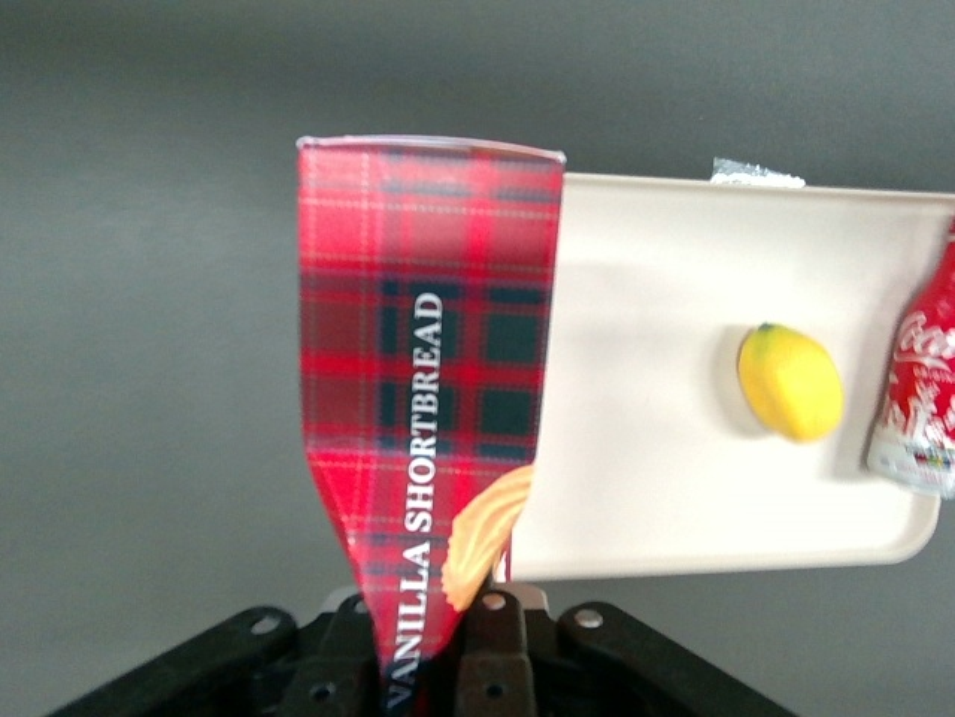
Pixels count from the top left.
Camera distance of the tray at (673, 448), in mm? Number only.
400
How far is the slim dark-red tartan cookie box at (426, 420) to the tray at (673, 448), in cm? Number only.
34.2
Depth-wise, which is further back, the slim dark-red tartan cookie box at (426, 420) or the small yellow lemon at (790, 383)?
small yellow lemon
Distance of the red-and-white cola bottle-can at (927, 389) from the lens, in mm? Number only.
375
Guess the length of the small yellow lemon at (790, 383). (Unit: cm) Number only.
8.0
